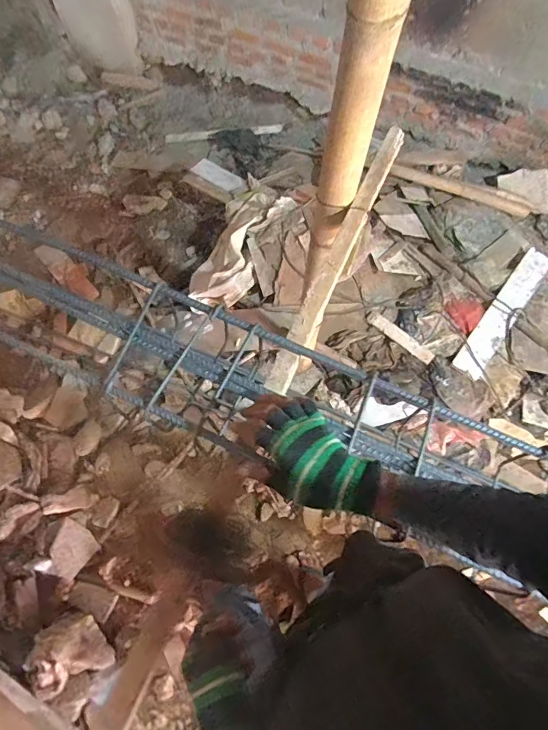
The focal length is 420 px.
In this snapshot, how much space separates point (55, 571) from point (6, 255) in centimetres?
129.8

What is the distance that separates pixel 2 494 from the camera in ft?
4.604

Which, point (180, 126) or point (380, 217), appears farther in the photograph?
point (180, 126)

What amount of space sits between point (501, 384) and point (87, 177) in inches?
79.19

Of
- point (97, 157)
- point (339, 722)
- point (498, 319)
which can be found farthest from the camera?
point (97, 157)

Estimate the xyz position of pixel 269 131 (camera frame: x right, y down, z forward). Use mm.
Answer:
(-21, -1114, 1983)

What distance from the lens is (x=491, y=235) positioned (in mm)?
1721

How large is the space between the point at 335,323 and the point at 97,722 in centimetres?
125.7

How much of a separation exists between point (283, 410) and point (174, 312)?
48.83 inches

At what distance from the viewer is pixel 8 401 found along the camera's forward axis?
152.2 cm

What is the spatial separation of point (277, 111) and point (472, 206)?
104.0cm

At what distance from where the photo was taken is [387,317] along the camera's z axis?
1499mm

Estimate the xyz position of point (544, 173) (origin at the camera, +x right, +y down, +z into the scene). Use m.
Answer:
(1.133, -0.803, 1.742)

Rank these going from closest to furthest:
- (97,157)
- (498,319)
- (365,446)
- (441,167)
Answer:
1. (365,446)
2. (498,319)
3. (441,167)
4. (97,157)

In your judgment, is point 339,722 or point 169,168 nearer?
point 339,722

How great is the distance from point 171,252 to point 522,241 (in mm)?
1504

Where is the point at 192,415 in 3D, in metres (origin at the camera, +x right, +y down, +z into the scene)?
(-0.295, 0.184, 1.502)

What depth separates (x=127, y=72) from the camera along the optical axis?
7.167ft

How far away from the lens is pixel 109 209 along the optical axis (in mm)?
1895

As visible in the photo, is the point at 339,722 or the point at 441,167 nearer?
the point at 339,722

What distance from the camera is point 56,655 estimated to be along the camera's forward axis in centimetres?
118.1

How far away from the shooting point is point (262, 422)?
1.711ft

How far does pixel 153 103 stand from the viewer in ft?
7.336
